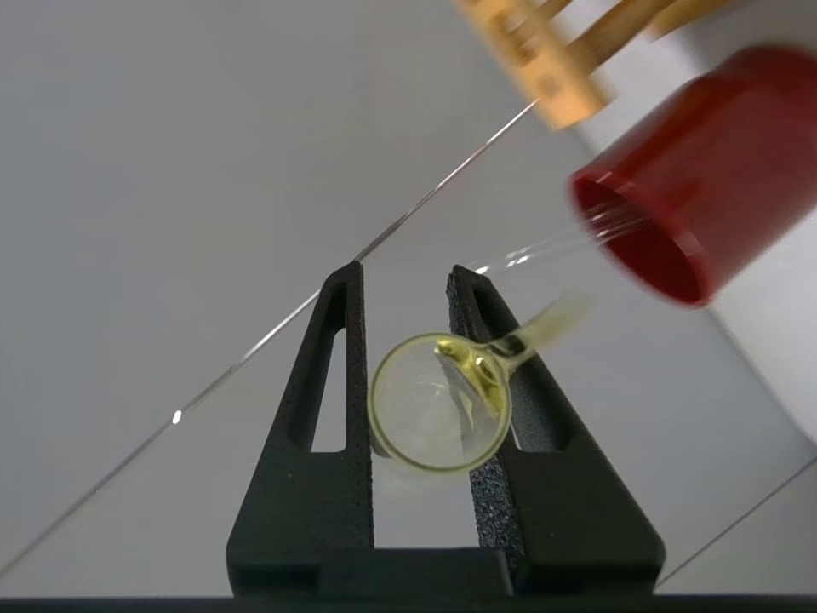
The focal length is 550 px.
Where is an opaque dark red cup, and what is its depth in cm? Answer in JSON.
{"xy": [726, 164], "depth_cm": 21.3}
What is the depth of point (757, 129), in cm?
21.2
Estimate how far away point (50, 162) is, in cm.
39.3
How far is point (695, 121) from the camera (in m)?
0.221
